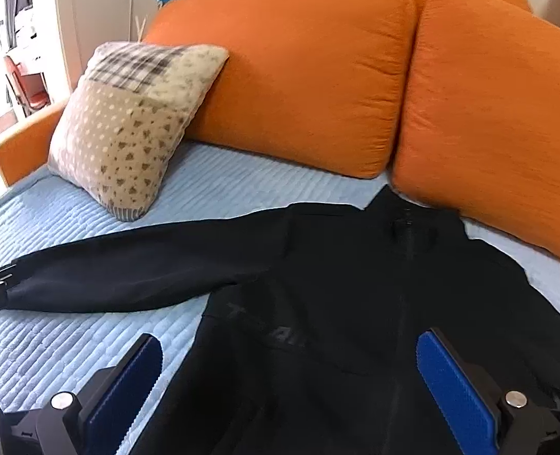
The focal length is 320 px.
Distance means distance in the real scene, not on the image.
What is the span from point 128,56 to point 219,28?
0.681 feet

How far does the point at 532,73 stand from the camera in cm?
34.5

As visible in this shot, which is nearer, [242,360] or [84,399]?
[84,399]

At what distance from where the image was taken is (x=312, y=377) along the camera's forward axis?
328 mm

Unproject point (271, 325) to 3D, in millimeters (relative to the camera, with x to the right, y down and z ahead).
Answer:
(-11, 118, 371)

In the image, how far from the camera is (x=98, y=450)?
0.195ft

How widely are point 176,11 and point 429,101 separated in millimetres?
670

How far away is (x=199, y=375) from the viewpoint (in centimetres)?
31.1

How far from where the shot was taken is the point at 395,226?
51.3cm

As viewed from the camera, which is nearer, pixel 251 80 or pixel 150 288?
pixel 150 288

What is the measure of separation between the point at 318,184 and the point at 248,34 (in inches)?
13.56

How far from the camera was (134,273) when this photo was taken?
1.419ft

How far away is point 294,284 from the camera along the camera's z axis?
1.386 feet

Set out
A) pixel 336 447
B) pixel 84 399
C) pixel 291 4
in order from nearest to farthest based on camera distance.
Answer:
pixel 84 399
pixel 336 447
pixel 291 4

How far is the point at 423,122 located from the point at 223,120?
41.1cm

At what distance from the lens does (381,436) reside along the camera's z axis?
0.271 meters

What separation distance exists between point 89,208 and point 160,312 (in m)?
0.332

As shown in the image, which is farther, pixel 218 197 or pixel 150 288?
pixel 218 197

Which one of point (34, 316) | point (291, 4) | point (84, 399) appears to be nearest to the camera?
point (84, 399)

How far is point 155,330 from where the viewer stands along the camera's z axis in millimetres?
375

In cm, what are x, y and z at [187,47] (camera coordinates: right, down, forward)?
(-19.5, -37.6, 56.7)

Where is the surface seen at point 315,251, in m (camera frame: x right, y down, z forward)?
(0.053, 0.036, 0.481)

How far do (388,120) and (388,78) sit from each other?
81 mm
